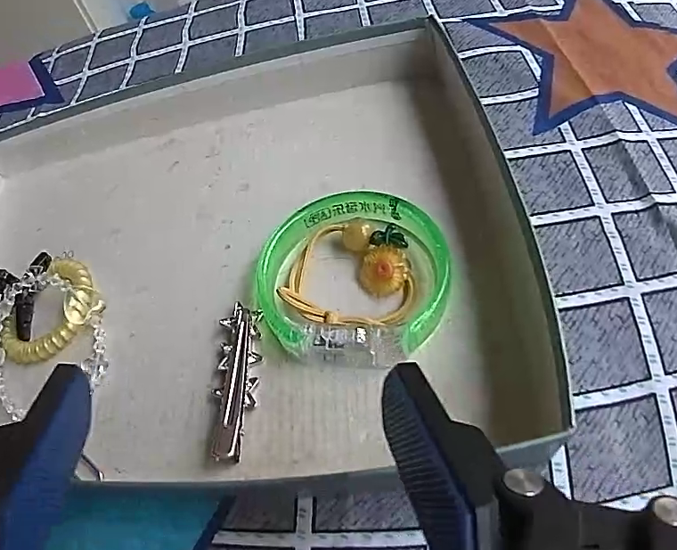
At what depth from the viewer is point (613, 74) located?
0.853 ft

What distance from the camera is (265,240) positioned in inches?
9.46

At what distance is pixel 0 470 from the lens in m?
0.072

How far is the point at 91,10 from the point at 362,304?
1.006 meters

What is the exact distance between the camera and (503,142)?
248mm

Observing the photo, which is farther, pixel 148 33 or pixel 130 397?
pixel 148 33

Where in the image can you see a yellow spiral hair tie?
(61, 314)

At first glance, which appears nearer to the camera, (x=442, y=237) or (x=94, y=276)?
(x=442, y=237)

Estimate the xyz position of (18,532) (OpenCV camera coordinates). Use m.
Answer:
(-0.046, 0.041, 0.066)

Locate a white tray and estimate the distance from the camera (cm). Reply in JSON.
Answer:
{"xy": [525, 251], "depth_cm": 18.3}

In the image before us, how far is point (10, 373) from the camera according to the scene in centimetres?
22.4

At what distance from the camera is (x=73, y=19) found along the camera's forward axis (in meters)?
0.875

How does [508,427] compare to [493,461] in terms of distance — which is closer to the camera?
[493,461]

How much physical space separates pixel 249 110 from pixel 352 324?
154 mm

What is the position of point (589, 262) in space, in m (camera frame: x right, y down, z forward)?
(0.102, -0.003, 0.205)

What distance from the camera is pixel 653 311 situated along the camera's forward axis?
7.41 inches

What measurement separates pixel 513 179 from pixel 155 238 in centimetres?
16.5

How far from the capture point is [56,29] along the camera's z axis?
0.886m

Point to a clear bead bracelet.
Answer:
(97, 349)

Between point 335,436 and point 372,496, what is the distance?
0.083 feet

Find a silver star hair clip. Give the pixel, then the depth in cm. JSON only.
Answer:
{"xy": [235, 376], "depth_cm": 20.0}

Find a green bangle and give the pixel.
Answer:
(355, 278)
